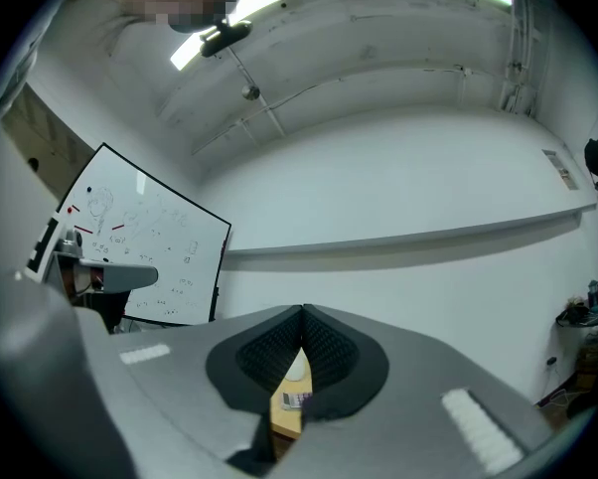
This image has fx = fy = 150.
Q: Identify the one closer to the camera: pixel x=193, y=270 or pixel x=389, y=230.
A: Closer: pixel x=389, y=230
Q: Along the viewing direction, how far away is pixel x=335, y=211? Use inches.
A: Approximately 38 inches.
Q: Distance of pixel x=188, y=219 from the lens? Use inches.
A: 37 inches.
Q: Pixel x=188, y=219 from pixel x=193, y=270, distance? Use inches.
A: Roughly 15 inches in a straight line.
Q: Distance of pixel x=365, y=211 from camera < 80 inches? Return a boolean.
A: true
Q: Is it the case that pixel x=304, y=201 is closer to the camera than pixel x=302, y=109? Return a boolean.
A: true
